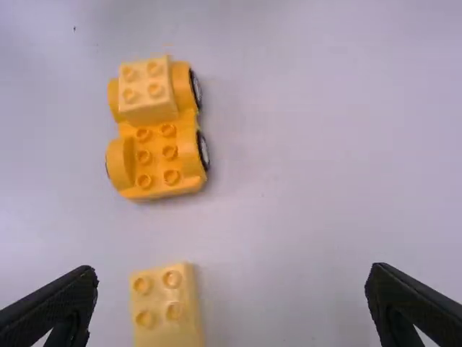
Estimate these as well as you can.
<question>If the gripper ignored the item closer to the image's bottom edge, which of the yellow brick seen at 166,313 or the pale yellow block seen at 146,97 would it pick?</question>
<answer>The pale yellow block.</answer>
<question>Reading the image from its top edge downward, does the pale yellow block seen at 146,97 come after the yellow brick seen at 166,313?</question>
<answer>No.</answer>
